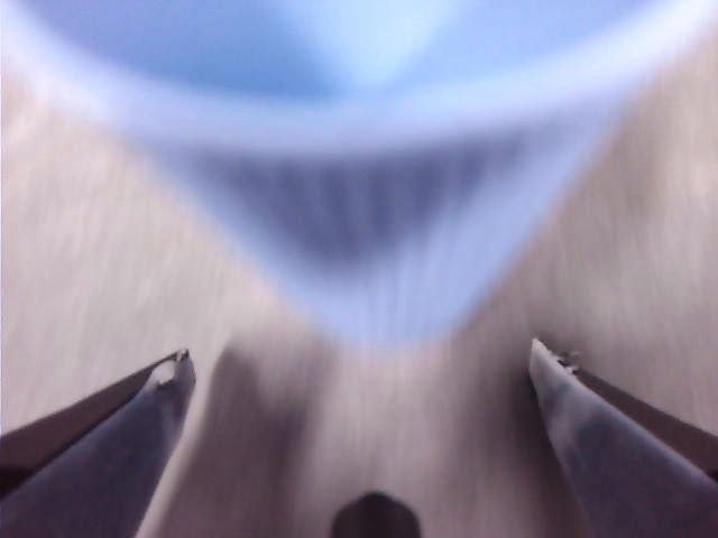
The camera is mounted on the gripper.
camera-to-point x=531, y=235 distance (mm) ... 148
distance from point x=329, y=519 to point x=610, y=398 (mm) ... 70
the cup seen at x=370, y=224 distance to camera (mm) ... 105
